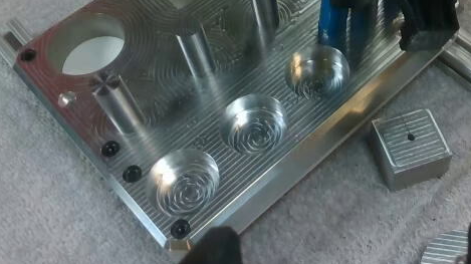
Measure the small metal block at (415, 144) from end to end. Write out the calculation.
True span: about 4.4 cm
Edges: (377, 157), (443, 136)
Span in the image = sqrt((443 - 377)^2 + (157 - 136)^2) = 69 px
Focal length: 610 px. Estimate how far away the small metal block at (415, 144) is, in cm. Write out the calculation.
Depth = focal length * true span / span in the image = 610 * 4.4 / 69 = 38.9 cm
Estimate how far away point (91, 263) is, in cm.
37.9
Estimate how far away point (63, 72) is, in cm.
40.4
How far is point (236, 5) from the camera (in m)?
0.412
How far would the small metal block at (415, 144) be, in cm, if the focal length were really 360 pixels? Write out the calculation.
Depth = focal length * true span / span in the image = 360 * 4.4 / 69 = 23.0 cm
